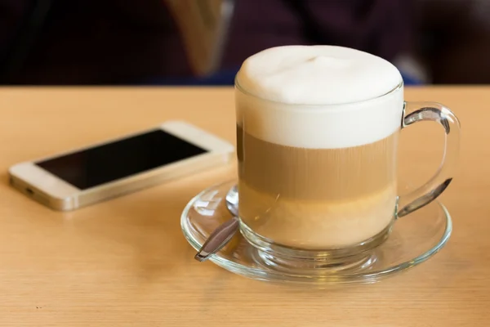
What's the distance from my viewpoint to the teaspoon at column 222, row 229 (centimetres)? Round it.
Approximately 52 cm
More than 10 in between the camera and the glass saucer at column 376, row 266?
Yes
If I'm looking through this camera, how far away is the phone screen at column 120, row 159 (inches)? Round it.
Approximately 24 in
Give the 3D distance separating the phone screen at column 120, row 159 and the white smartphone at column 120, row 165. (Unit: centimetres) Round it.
Approximately 1 cm
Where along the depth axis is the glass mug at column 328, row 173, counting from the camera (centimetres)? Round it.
Approximately 48 cm
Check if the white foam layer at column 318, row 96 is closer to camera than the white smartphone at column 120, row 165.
Yes
